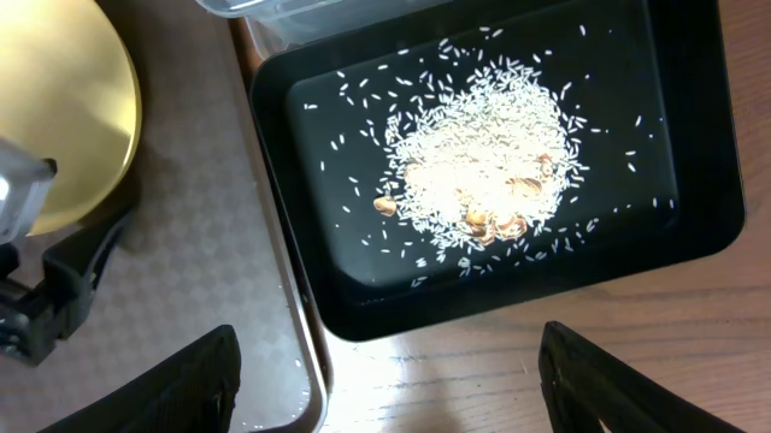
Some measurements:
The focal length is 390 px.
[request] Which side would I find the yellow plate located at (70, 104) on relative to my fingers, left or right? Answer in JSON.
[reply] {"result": "left"}
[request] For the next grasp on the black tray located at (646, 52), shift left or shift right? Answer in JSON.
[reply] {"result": "right"}
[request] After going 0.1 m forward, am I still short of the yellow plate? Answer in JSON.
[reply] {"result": true}
